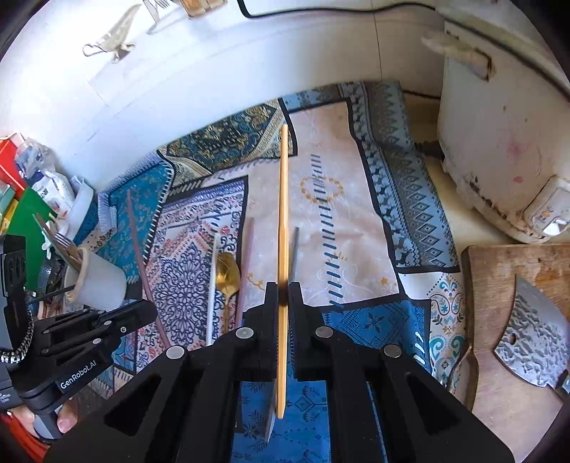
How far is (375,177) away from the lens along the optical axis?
251mm

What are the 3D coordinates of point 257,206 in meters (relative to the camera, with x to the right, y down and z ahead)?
(-0.028, -0.037, 0.282)

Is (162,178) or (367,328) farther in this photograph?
(162,178)

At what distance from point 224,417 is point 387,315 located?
177mm

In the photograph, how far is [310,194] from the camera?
258 millimetres

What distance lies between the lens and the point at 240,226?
10.75 inches

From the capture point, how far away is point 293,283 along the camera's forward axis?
0.119 metres

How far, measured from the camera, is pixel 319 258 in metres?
0.225

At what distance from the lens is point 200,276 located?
259 mm

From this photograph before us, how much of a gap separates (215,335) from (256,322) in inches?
6.37

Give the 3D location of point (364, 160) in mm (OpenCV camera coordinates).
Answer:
(116, -101, 268)

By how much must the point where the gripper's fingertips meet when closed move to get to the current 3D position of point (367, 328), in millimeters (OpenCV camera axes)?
(81, 50, 49)

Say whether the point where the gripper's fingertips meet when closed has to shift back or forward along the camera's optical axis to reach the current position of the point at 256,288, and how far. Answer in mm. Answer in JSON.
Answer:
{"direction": "forward", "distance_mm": 100}

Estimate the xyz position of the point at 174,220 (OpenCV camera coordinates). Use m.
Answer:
(-0.166, -0.023, 0.322)

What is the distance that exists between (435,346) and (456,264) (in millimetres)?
87

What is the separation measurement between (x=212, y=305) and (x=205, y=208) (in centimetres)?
14.6

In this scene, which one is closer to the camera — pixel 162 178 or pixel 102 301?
pixel 102 301

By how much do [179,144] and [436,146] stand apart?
39.7 centimetres

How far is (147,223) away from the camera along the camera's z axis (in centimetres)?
34.8

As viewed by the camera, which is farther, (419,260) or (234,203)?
(234,203)

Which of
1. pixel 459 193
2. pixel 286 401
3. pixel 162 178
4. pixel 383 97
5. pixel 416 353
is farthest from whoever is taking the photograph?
pixel 162 178

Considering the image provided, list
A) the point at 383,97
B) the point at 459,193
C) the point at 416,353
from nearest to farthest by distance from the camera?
the point at 416,353 < the point at 459,193 < the point at 383,97

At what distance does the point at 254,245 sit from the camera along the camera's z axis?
0.826 ft

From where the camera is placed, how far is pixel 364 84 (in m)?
0.239

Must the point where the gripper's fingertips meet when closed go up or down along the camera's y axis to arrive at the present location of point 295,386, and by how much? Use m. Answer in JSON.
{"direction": "down", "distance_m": 0.105}

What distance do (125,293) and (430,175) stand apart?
48.5 centimetres

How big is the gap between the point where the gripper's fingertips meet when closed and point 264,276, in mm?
106
